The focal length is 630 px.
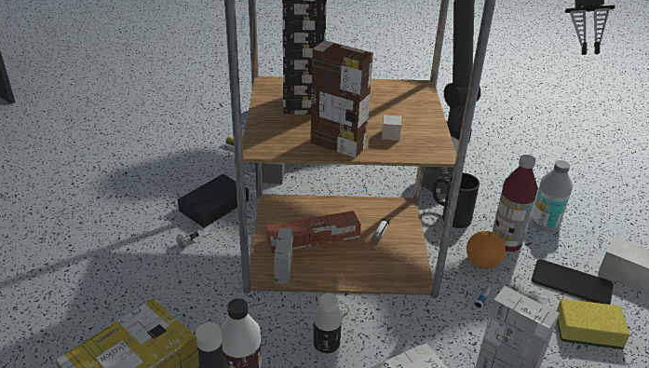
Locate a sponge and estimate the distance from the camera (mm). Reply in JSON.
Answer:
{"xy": [592, 324], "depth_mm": 1122}

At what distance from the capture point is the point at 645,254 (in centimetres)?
124.4

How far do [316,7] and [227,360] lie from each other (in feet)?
1.899

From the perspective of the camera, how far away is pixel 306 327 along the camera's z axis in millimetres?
1146

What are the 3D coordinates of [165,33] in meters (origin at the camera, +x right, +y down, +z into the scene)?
(-0.559, -0.530, 2.189)

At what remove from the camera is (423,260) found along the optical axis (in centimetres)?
129.0

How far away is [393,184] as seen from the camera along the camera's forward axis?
1.506 metres

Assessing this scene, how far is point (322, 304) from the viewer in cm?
103.0

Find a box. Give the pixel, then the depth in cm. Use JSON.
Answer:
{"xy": [131, 357], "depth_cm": 98.3}

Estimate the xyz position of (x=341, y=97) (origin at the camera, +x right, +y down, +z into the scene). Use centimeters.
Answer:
(2.6, -13.7, 99.3)

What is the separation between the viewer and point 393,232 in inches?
53.41

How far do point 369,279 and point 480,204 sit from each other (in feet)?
1.222

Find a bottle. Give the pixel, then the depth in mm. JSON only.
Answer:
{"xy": [243, 347], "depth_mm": 936}

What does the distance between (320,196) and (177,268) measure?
1.229 feet

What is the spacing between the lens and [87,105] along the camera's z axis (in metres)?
1.767

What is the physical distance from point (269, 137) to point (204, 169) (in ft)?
1.612

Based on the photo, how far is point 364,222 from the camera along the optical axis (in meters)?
1.381
